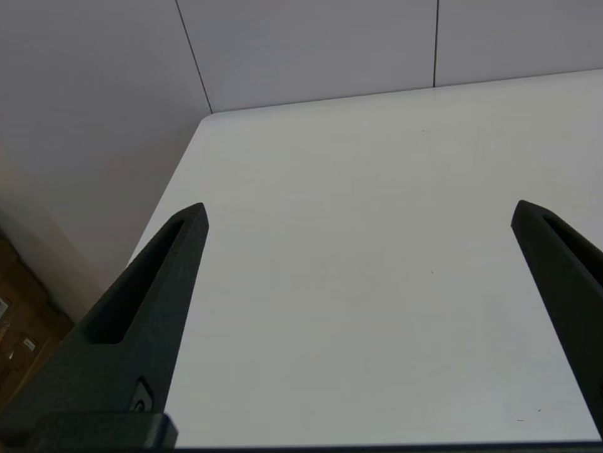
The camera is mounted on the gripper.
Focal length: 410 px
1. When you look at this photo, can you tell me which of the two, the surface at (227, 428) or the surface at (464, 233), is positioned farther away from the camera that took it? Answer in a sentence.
Of the surface at (227, 428) and the surface at (464, 233), the camera is farther from the surface at (464, 233).
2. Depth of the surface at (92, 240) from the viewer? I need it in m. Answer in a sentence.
The depth of the surface at (92, 240) is 0.991 m.
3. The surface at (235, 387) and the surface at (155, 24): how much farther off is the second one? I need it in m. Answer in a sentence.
Depth-wise, the surface at (155, 24) exceeds the surface at (235, 387) by 0.343 m.
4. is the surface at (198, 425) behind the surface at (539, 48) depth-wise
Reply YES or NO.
NO
